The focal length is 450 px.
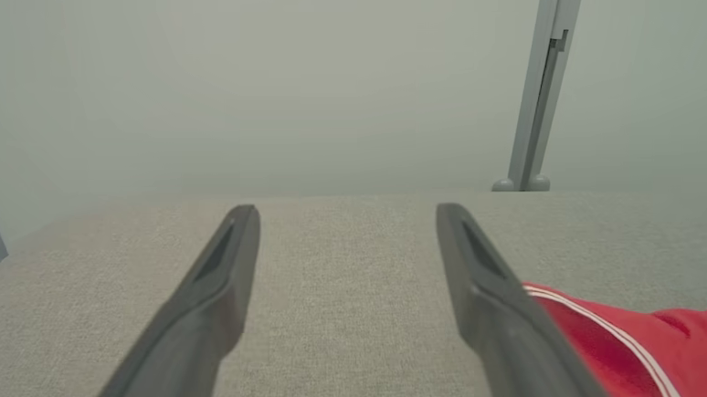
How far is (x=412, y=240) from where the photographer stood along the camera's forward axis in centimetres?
41.3

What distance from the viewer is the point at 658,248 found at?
39.7cm

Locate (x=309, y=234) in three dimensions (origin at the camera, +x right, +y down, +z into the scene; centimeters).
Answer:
(-4.1, 3.3, 42.6)

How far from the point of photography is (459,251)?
3.61 inches

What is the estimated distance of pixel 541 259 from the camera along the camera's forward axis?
1.247ft

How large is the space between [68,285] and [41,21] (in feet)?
1.625

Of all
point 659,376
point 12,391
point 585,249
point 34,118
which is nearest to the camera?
point 659,376

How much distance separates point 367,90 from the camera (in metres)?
0.733

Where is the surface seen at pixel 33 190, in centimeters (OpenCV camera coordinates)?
(-56.7, -1.5, 78.2)

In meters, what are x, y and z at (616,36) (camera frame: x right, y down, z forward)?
(0.440, -0.271, 0.720)

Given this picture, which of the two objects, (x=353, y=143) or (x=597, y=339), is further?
(x=353, y=143)

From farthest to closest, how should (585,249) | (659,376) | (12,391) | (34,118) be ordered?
(34,118)
(585,249)
(12,391)
(659,376)

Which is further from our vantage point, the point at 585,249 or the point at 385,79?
the point at 385,79

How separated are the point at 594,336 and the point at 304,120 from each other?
0.583 metres

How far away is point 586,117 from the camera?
78.5 cm

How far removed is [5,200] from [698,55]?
124.7cm

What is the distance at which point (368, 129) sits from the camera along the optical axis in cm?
76.4

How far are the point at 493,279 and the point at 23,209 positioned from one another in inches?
37.42

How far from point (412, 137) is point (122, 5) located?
0.499m

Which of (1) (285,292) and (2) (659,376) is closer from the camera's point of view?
(2) (659,376)

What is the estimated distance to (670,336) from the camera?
257 mm

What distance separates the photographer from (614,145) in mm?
812

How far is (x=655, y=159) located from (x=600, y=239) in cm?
55.1
